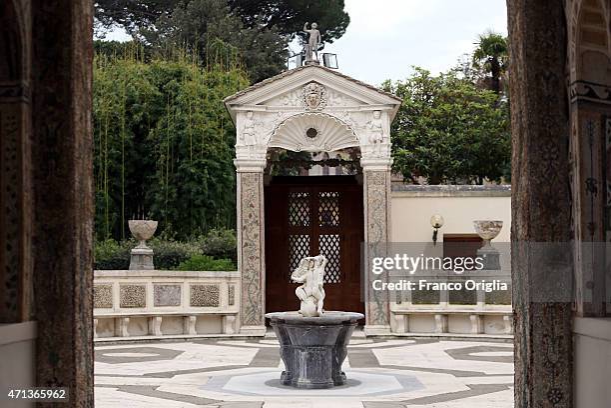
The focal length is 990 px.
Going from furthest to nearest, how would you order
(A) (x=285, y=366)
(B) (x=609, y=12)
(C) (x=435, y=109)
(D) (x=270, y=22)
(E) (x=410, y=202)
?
(D) (x=270, y=22) → (C) (x=435, y=109) → (E) (x=410, y=202) → (A) (x=285, y=366) → (B) (x=609, y=12)

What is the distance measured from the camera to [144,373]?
43.5 feet

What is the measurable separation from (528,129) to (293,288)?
13.6 m

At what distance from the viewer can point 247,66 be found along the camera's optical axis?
33938mm

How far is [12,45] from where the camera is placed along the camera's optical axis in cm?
616

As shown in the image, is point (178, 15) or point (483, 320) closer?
point (483, 320)

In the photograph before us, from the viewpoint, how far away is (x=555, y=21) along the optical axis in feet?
22.0

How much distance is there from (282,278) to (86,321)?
542 inches

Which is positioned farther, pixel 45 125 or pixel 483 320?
pixel 483 320

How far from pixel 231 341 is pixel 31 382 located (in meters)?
12.1

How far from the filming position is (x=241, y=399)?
10.5 meters

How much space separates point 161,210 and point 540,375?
69.8 ft

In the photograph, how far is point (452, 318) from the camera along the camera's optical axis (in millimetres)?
18781

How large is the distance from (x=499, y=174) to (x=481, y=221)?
12141 millimetres

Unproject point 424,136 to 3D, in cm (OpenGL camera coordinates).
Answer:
(372, 210, -3100)

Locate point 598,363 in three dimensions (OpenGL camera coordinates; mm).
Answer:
(1814, -986, -6152)

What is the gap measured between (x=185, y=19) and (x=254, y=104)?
55.3 ft

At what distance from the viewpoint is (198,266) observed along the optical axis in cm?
1966

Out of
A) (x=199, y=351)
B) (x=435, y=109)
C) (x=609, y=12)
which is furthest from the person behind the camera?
(x=435, y=109)

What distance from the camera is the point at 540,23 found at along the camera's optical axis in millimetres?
6719

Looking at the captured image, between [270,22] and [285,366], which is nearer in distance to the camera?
[285,366]

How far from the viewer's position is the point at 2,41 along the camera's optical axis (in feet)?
20.1

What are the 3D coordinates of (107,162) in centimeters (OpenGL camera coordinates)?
(-526, 110, -2636)
